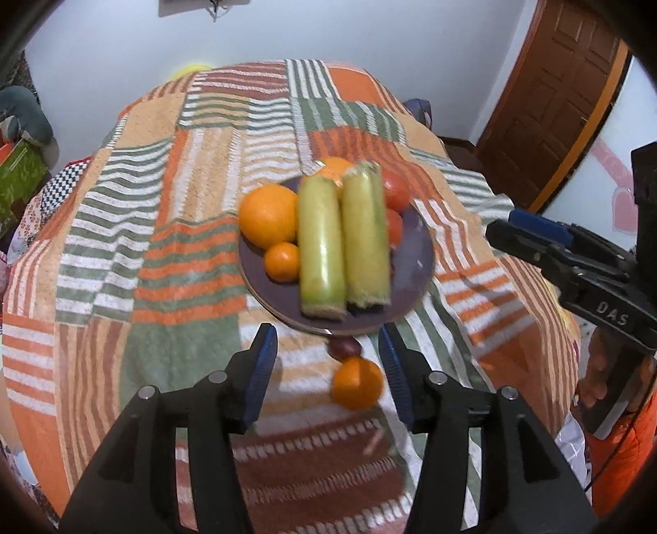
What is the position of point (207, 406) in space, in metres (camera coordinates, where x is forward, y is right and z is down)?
(0.061, -0.037, 0.043)

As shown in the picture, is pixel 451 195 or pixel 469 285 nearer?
pixel 469 285

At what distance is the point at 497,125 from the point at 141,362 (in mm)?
2352

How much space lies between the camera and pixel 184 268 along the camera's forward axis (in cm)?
21.1

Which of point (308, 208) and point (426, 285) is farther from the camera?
point (426, 285)

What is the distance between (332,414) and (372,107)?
20.30 inches

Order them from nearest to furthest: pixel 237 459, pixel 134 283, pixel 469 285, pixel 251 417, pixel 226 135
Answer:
pixel 251 417
pixel 237 459
pixel 134 283
pixel 469 285
pixel 226 135

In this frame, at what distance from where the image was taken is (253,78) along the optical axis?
1.330ft

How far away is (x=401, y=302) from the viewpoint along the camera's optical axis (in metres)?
0.210

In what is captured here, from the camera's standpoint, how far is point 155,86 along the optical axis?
734 mm

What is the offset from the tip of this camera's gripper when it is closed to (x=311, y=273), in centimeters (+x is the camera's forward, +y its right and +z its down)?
(5.0, -1.3, -2.9)

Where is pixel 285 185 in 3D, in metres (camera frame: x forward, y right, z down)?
(0.267, -0.049, -0.088)

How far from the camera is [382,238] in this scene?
0.613 ft

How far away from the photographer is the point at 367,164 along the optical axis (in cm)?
18.6

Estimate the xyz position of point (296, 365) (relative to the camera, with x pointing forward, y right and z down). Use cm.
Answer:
(17.7, -2.5, 7.5)

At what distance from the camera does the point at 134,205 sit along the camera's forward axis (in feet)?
0.794

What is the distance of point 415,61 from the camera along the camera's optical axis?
1.093m

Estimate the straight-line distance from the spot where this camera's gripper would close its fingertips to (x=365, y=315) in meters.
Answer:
0.080

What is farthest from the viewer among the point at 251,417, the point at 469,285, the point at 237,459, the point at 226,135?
the point at 226,135

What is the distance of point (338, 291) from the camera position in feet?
0.585

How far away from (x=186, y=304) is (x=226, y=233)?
8.0cm

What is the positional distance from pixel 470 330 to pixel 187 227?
0.996 feet

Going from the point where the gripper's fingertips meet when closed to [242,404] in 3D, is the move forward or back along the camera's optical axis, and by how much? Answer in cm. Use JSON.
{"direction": "back", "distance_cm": 6.2}

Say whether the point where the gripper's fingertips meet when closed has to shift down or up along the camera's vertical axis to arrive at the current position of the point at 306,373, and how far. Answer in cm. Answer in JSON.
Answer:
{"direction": "down", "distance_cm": 4.5}

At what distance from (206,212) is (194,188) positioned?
4.1 cm

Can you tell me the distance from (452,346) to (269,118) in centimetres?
42.1

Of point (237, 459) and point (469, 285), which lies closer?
point (237, 459)
